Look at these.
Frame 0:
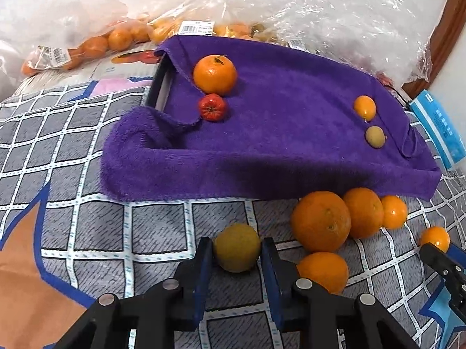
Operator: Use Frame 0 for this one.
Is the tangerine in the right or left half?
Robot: Right.
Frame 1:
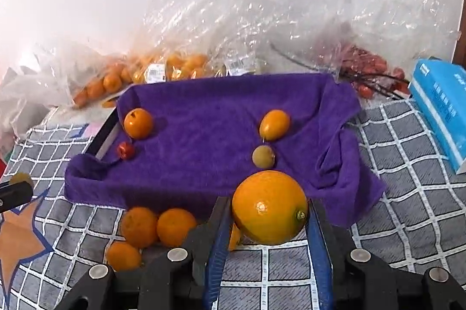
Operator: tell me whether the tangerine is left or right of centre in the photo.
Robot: Left.
